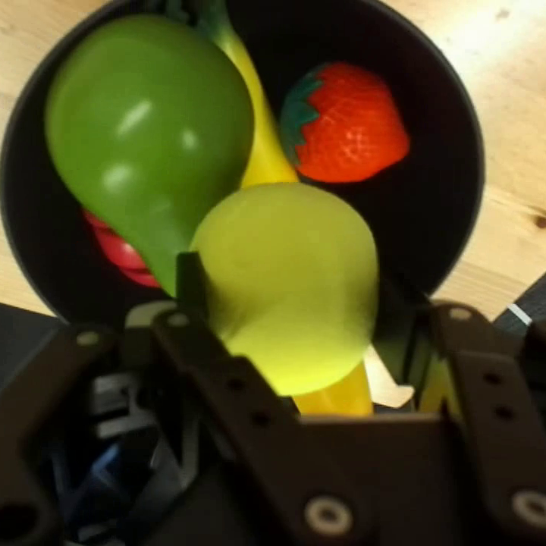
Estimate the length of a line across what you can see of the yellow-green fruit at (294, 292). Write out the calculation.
True span ≈ 6.1 cm
Opposite edges: (270, 184), (317, 391)
Apparent span = √((317 - 270)² + (391 - 184)²) = 212 px
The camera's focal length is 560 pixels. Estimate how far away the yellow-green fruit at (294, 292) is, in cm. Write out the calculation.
Distance from the camera = focal length × true span / apparent span = 560 × 6.1 / 212 = 16.1 cm
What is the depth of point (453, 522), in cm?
7.7
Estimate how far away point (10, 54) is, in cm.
25.0
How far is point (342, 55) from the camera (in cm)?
25.0
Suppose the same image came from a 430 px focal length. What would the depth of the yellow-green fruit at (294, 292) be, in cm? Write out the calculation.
Distance from the camera = focal length × true span / apparent span = 430 × 6.1 / 212 = 12.4 cm
